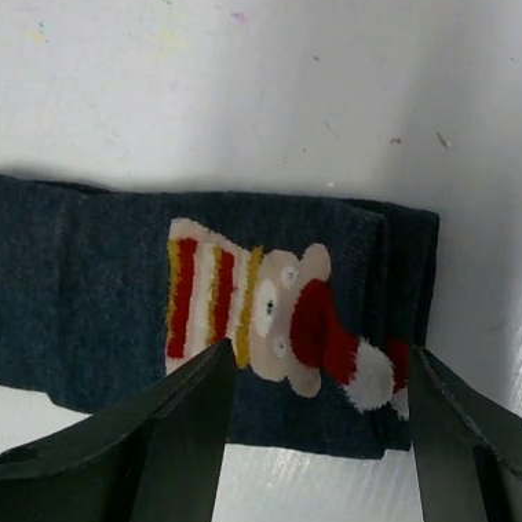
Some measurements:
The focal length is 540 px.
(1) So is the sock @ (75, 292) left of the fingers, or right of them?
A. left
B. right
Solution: A
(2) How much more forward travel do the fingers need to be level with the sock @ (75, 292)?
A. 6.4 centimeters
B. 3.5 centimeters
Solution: B
